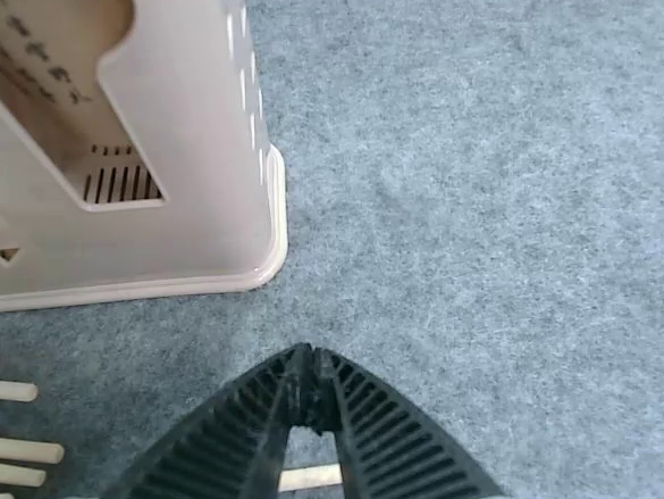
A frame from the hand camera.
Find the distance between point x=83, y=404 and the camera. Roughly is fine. 17 cm
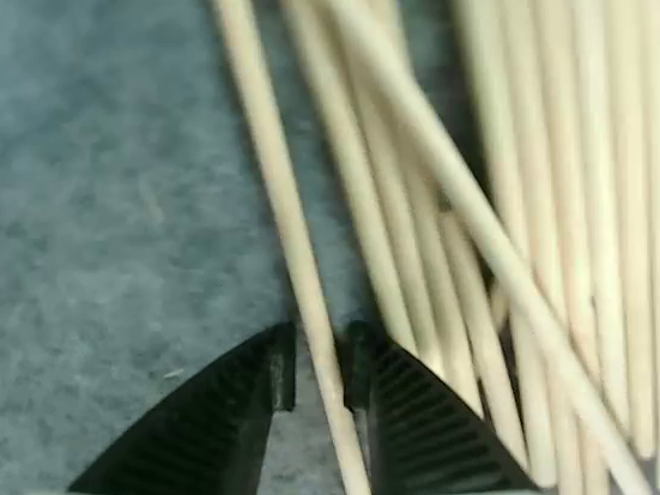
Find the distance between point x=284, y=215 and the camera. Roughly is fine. 11 cm
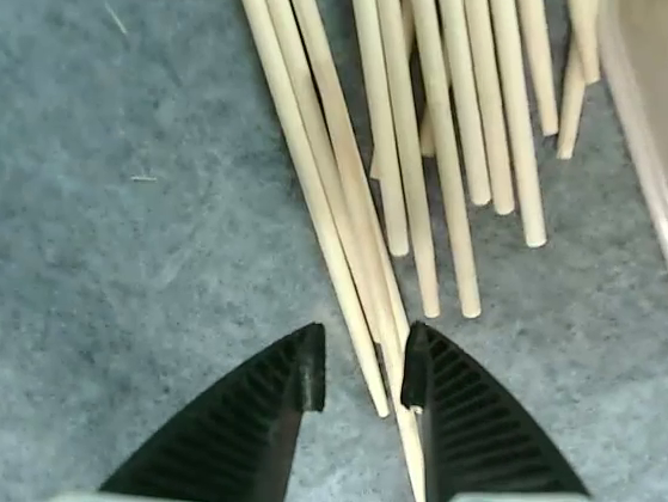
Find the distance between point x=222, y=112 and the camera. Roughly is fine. 15 cm
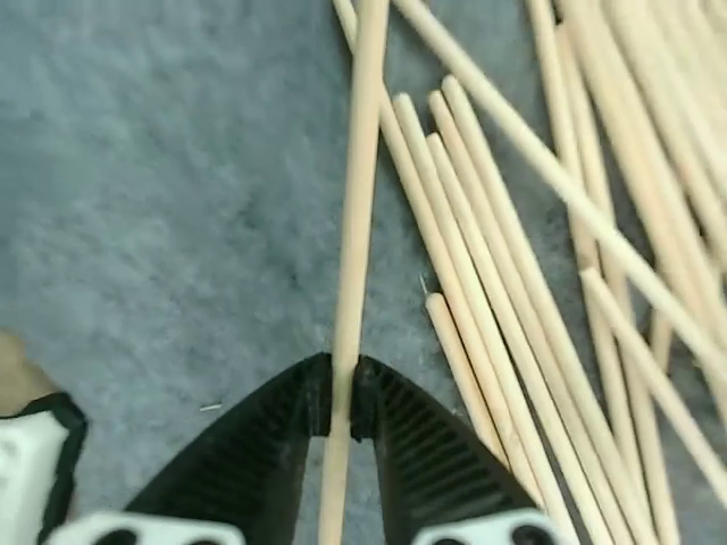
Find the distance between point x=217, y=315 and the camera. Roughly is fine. 16 cm
